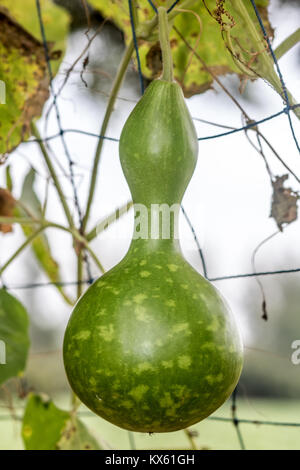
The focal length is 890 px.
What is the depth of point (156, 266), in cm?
64.4
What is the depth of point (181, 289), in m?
0.624
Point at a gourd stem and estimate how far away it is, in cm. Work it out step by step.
Location: (165, 44)
Edges: (161, 7), (169, 81)
Size in the image = √((169 - 161)² + (81 - 7)²) = 74 px
Physical size ≈ 5.4 cm
Distance from the camera = focal length · physical size / size in the image = 890 · 5.4 / 74 = 64.9 cm
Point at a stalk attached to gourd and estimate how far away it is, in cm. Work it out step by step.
Location: (154, 289)
Edges: (151, 430), (163, 10)
Size in the image = √((163 - 151)² + (430 - 10)²) = 420 px
Physical size ≈ 29.0 cm
Distance from the camera = focal length · physical size / size in the image = 890 · 29.0 / 420 = 61.5 cm
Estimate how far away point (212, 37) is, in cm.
84.9
